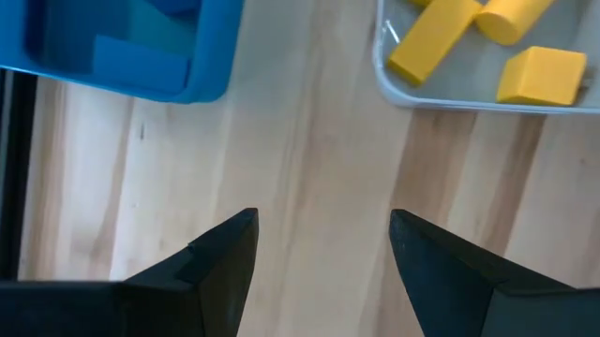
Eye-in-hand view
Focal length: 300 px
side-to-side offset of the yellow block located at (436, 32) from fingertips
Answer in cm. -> 7.7 right
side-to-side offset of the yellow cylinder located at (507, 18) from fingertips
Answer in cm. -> 11.1 right
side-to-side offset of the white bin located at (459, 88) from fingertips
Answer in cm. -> 9.9 right
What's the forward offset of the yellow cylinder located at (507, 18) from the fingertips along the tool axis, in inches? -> 4.0
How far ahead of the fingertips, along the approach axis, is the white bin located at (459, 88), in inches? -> 4.8
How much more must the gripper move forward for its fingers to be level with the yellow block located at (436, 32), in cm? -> 11.9
